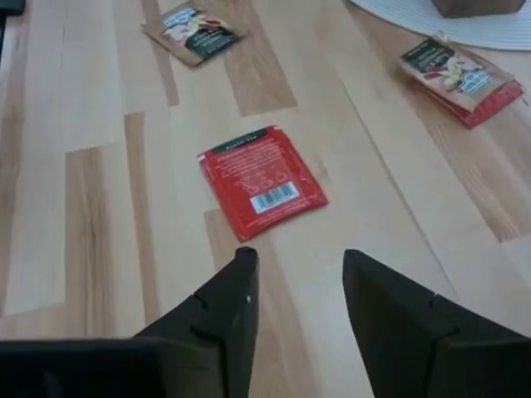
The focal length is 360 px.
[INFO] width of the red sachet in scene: 6 cm
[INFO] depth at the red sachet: 24 cm
